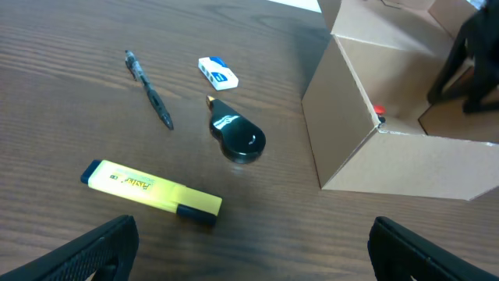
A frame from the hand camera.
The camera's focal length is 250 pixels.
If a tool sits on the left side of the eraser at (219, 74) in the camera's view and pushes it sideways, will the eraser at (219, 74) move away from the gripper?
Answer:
no
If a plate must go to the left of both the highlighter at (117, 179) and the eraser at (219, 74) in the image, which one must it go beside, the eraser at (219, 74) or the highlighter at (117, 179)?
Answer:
the highlighter
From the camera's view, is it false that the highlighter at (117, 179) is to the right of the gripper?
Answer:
yes
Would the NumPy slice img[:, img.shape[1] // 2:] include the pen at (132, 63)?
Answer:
no
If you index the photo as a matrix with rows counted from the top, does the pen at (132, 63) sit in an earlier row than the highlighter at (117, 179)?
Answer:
yes
